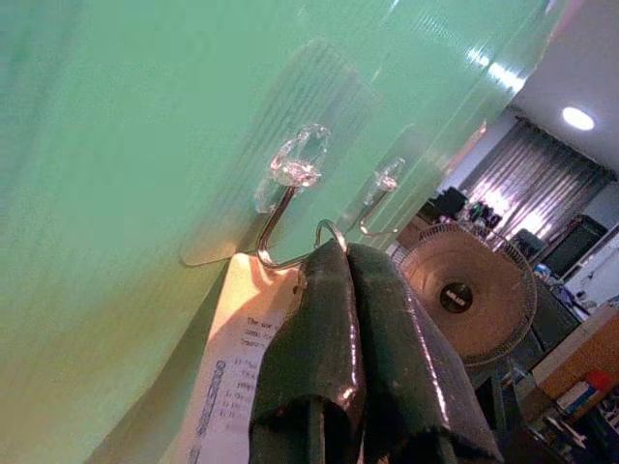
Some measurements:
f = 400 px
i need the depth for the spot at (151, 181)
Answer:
roughly 7.4 cm
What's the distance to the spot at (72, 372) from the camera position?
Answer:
roughly 9.1 cm
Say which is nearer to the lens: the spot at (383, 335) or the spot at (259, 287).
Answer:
the spot at (383, 335)
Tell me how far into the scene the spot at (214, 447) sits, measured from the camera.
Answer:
roughly 8.9 cm
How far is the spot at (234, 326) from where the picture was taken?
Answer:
roughly 9.8 cm
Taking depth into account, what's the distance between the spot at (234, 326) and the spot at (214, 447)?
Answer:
roughly 2.7 cm
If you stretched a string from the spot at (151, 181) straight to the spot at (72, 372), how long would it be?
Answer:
roughly 5.2 cm
